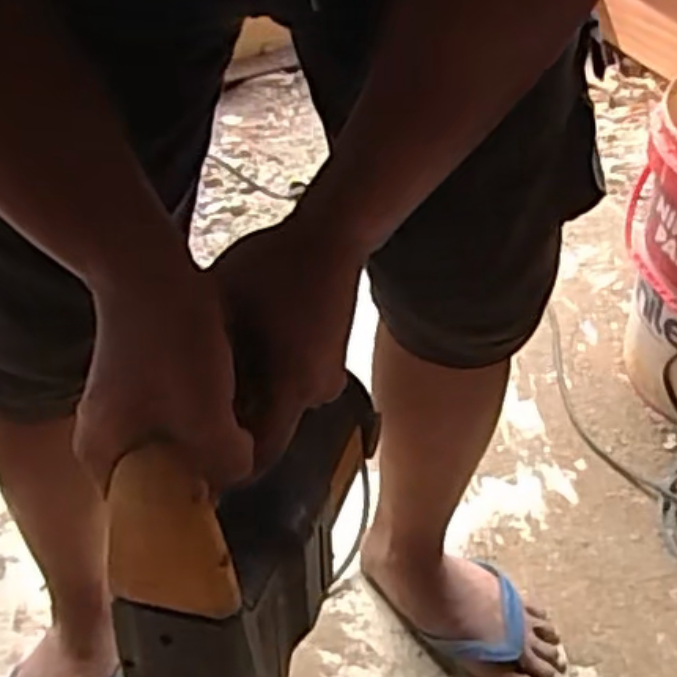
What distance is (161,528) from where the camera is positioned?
1.354ft

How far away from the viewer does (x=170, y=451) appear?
1.319ft

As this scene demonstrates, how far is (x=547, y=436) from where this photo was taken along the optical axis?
3.700 ft

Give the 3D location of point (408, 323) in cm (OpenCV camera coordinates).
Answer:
(5.0, -1.0, 64.3)

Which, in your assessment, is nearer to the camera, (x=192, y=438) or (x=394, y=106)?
(x=192, y=438)

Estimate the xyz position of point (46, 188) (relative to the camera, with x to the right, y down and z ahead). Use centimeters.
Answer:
(-11.8, -6.1, 38.6)

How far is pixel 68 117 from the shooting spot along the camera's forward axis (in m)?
0.395

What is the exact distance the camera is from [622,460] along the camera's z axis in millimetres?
1095

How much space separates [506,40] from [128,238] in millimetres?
197

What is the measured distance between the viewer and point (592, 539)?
1.018 meters

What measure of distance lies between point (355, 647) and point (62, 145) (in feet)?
2.280

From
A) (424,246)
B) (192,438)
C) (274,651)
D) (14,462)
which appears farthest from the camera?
(14,462)

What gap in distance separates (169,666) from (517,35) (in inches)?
13.83

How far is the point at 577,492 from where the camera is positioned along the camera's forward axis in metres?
1.057

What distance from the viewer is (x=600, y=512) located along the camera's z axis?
3.402ft

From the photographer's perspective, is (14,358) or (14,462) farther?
(14,462)

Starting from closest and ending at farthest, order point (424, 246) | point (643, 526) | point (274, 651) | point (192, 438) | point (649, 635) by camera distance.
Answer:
point (192, 438), point (274, 651), point (424, 246), point (649, 635), point (643, 526)

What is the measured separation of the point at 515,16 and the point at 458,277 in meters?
0.222

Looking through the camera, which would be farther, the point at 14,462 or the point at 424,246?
the point at 14,462

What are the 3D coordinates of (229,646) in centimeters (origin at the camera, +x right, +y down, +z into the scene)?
(-5.2, 14.9, 45.0)

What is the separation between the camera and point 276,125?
5.851 feet

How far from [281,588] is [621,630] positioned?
575mm

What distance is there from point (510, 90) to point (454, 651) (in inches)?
24.10
